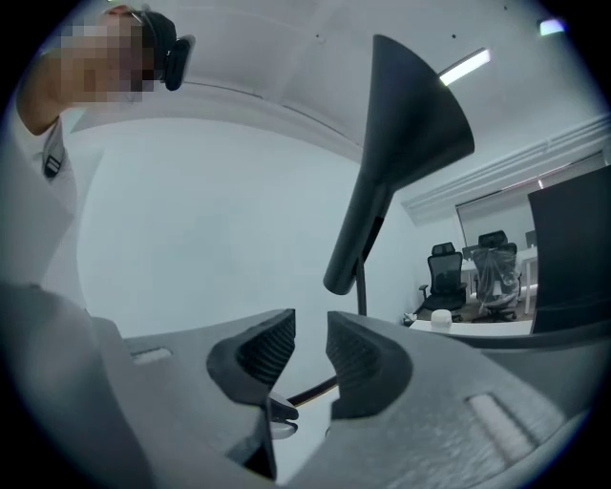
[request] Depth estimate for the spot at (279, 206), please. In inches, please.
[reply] approx. 43.5 inches
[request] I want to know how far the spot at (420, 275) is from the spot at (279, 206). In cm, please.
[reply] approx. 281.5 centimeters
